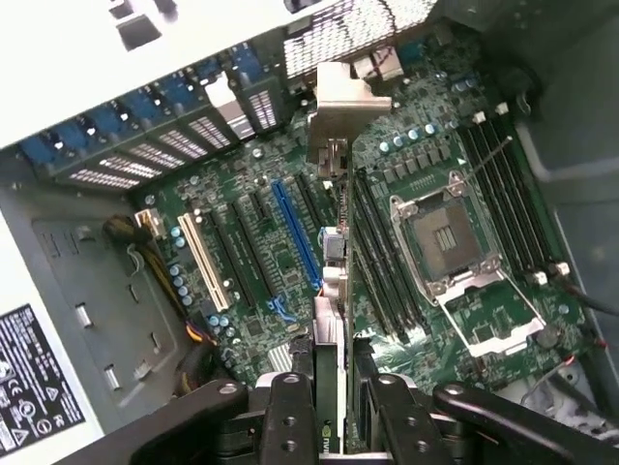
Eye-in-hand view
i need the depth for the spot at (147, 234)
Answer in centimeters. 27.6 centimeters
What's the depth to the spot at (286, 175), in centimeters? 32.6 centimeters
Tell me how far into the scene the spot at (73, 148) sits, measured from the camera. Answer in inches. 8.4 inches
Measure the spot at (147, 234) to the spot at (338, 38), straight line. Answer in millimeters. 190 millimeters
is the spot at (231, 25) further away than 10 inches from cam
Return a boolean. false
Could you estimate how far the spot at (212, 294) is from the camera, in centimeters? 31.5 centimeters
